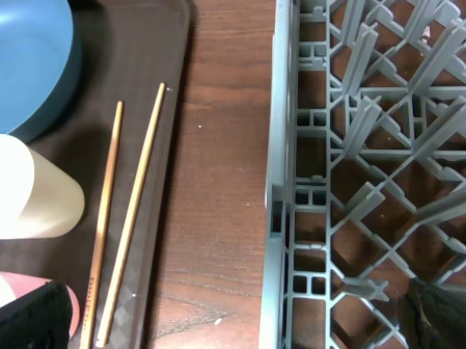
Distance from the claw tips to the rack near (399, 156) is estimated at 22.4 cm.
